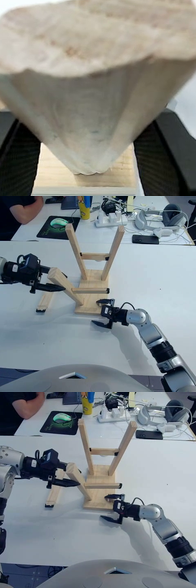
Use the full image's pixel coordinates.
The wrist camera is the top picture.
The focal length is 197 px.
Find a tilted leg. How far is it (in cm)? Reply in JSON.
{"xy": [96, 70], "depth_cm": 4.1}
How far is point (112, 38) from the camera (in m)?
0.043
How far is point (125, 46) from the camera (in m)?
0.042
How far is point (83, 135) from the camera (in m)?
0.071
